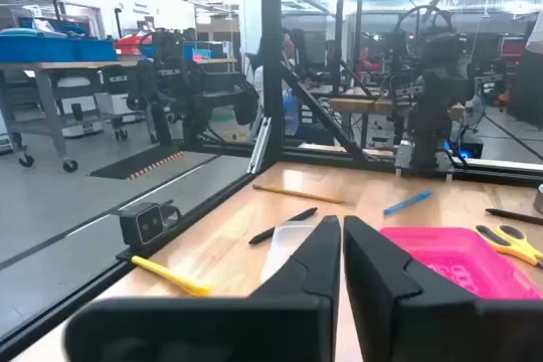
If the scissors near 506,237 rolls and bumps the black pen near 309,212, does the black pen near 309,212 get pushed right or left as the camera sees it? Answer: left
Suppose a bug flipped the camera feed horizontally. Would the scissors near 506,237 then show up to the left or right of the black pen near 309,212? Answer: left
